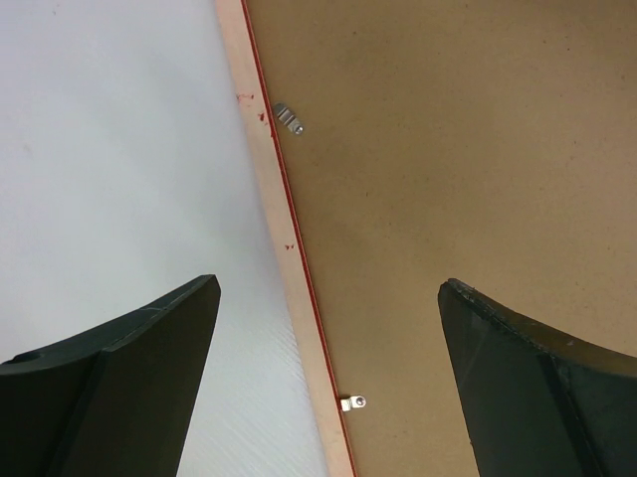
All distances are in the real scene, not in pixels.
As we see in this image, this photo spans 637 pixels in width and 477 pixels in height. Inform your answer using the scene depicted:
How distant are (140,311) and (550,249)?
201mm

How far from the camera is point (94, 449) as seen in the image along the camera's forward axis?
75mm

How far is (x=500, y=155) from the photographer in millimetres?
205

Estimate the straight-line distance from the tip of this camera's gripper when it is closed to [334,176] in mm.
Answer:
94

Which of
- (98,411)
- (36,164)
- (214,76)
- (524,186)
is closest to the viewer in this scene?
(98,411)

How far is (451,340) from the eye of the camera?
0.446 ft

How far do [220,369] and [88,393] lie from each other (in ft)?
0.681

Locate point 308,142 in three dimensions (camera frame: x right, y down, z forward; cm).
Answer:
(-0.9, -5.6, 22.4)

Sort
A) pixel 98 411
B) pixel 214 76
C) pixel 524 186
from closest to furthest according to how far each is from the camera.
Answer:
pixel 98 411 → pixel 524 186 → pixel 214 76

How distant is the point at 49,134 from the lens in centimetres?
26.5

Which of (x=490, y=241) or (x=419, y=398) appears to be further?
(x=419, y=398)

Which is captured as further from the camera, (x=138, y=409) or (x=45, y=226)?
(x=45, y=226)

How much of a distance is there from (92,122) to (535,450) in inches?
11.49

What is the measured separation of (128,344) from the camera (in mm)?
86

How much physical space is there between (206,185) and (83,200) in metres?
0.095

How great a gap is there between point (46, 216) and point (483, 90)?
0.299 m

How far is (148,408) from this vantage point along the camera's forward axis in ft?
0.312

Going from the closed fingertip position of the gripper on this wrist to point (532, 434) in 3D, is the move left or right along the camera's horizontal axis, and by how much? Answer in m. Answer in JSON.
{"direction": "right", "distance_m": 0.043}

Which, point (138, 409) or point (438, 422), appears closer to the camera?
point (138, 409)

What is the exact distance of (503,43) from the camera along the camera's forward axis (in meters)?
0.196

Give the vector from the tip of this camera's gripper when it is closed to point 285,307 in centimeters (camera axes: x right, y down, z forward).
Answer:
(-2.6, 2.5, 10.1)

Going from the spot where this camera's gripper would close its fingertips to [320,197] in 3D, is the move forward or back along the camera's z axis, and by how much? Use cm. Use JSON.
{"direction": "forward", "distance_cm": 7.9}

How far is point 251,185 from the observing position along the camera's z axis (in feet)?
0.788

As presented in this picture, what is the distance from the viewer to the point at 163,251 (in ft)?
0.856

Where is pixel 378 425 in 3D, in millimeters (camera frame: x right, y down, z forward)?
(35, 119, 247)

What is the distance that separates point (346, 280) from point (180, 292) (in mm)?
126

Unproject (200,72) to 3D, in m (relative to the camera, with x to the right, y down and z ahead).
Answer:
(-0.075, -0.102, 0.235)
